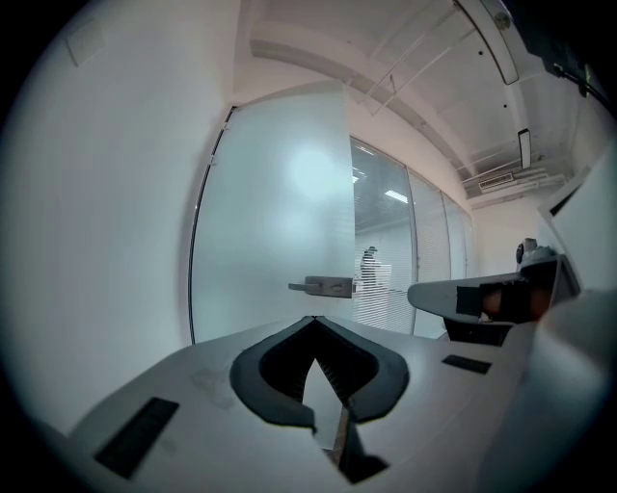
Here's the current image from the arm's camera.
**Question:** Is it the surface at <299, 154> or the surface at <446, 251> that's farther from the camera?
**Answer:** the surface at <446, 251>

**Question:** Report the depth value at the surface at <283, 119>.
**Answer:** around 697 mm

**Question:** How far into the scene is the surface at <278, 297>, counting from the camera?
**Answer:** around 577 mm

